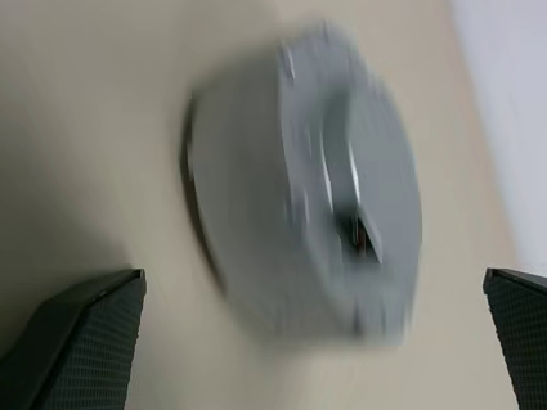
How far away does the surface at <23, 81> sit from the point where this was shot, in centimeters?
Seen from the camera, the surface at <23, 81> lies at a depth of 9.0 centimeters.
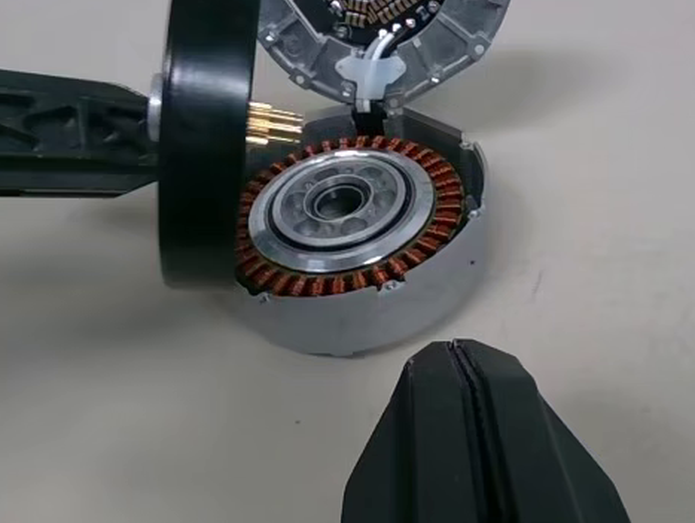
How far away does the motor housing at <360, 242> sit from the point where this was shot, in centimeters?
Seen from the camera, the motor housing at <360, 242> lies at a depth of 17.5 centimeters.
